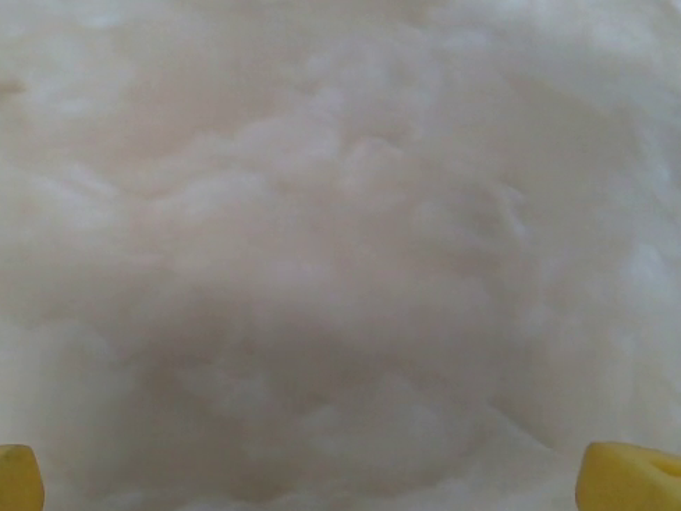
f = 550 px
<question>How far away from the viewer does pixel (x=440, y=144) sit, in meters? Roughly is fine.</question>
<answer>about 0.17 meters</answer>
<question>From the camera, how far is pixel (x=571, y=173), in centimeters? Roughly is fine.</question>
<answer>about 18 centimeters</answer>
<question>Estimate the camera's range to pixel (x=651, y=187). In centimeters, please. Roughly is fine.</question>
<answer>about 19 centimeters</answer>
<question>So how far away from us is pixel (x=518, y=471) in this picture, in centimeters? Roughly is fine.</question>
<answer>about 15 centimeters</answer>
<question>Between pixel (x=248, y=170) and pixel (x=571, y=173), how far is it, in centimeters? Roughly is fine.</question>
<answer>about 11 centimeters</answer>
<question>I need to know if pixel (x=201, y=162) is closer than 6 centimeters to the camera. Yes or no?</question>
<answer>no</answer>
